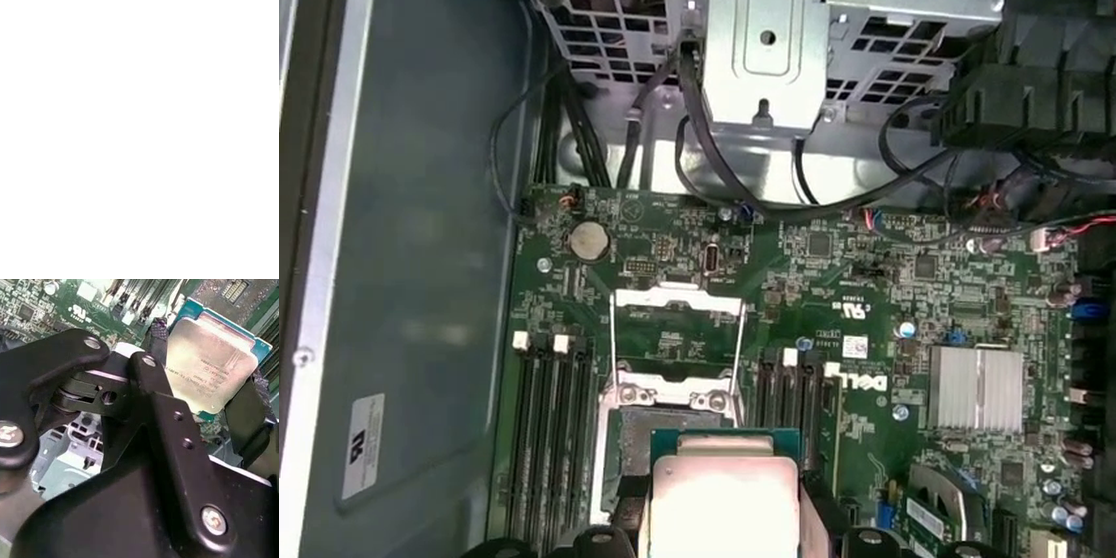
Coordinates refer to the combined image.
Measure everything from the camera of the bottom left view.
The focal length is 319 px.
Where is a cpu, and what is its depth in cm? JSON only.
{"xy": [215, 371], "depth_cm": 14.7}
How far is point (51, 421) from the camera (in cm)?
9.6
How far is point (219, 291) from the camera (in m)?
0.24
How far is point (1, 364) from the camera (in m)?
0.08
